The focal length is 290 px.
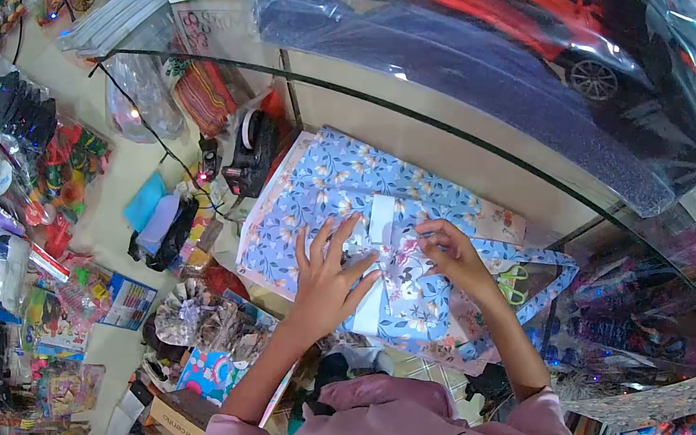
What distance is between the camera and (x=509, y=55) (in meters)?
0.096

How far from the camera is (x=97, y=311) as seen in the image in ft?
2.449

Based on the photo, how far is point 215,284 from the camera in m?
1.140

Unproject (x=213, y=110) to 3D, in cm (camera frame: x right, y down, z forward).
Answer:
(-26.9, -21.5, 51.0)

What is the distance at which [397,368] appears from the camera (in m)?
1.302

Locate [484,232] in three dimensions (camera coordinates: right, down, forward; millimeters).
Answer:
(260, 28, 511)

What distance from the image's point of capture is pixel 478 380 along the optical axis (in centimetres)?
125.9

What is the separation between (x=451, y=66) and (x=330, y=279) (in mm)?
278

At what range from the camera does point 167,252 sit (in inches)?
36.68

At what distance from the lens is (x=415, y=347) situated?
0.464 metres

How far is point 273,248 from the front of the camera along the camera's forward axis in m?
0.519

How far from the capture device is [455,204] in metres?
0.532

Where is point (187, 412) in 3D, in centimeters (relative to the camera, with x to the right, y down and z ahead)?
(-47.7, 57.0, 61.4)

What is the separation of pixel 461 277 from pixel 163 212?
1.070 m
